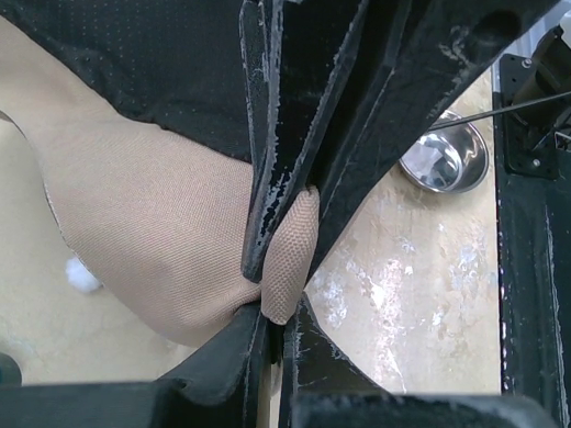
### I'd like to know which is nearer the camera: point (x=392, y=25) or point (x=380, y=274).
Point (x=392, y=25).

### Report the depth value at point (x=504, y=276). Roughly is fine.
19 in or so.

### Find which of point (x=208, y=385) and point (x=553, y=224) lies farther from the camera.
point (x=553, y=224)

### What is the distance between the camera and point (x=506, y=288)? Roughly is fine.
19 in or so.

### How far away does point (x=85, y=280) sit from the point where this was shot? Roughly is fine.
That's 17 in.

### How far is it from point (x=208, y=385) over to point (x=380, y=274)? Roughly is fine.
I get 16 in.

